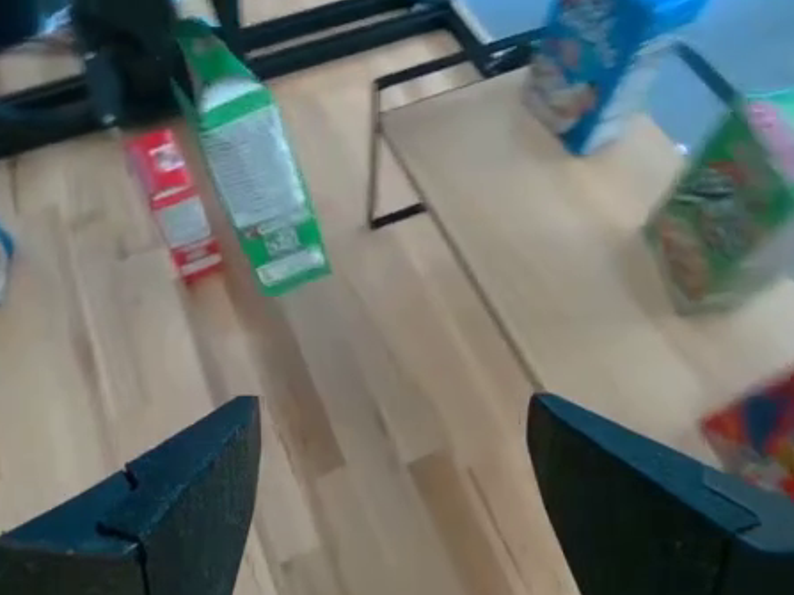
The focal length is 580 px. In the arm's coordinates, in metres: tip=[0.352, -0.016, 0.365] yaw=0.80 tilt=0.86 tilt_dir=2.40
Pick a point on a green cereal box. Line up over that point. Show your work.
Green cereal box: pixel (771, 183)
Spot straight below the gripper: (377, 580)
Error right in the picture: about 0.196 m
Error up in the picture: about 0.161 m
Picture right, in the arm's axes = (cos(yaw), sin(yaw)) = (cos(0.80), sin(0.80)) = (0.697, 0.717)
Picture up, in the arm's axes = (-sin(yaw), cos(yaw)) = (-0.717, 0.697)
Move = error right * picture right + error up * picture up = 0.196 * (0.697, 0.717) + 0.161 * (-0.717, 0.697) = (0.021, 0.253) m
Target = tip + move = (0.352, -0.016) + (0.021, 0.253) = (0.373, 0.237) m
Length of the move = sqrt(0.021^2 + 0.253^2) = 0.254 m
Lined up before moving (within 0.02 m)? 0.254 >= 0.02, so no
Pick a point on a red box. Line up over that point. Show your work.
Red box: pixel (151, 148)
Spot straight below the gripper: (377, 580)
Error right in the picture: about -0.179 m
Error up in the picture: about 0.311 m
Picture right, in the arm's axes = (cos(yaw), sin(yaw)) = (cos(0.80), sin(0.80)) = (0.697, 0.717)
Picture up, in the arm's axes = (-sin(yaw), cos(yaw)) = (-0.717, 0.697)
Move = error right * picture right + error up * picture up = -0.179 * (0.697, 0.717) + 0.311 * (-0.717, 0.697) = (-0.348, 0.088) m
Target = tip + move = (0.352, -0.016) + (-0.348, 0.088) = (0.004, 0.072) m
Length of the move = sqrt((-0.348)^2 + 0.088^2) = 0.359 m
Lined up before moving (within 0.02 m)? 0.359 >= 0.02, so no
